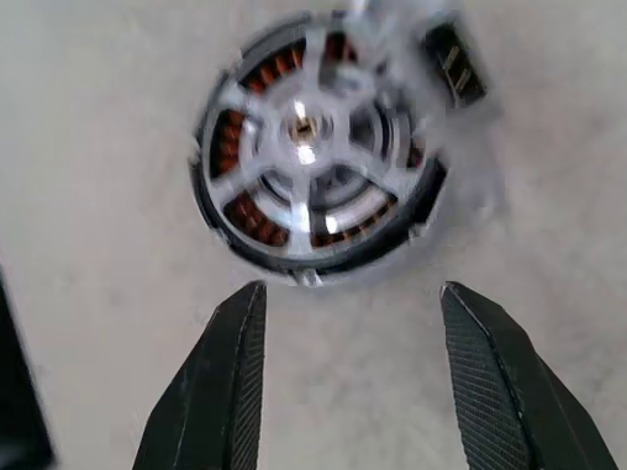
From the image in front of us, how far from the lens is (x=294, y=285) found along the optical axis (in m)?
0.175

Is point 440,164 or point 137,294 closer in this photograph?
point 440,164

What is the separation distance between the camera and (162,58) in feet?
0.770

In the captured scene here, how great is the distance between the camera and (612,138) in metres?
0.146

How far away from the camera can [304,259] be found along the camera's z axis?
14.8 centimetres

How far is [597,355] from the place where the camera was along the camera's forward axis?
137 mm

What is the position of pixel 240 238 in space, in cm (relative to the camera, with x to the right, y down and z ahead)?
(-2.3, 0.1, 15.3)

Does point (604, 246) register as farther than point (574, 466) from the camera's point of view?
Yes

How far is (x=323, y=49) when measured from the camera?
0.155 metres

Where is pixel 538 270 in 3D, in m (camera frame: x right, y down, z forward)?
(0.067, 0.011, 0.146)

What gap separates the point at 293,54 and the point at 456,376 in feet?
0.371

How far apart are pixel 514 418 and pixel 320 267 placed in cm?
8.7

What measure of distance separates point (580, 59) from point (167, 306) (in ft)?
0.561

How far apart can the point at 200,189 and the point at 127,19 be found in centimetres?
14.2

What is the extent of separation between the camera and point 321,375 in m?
0.165

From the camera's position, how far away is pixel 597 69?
0.497 feet
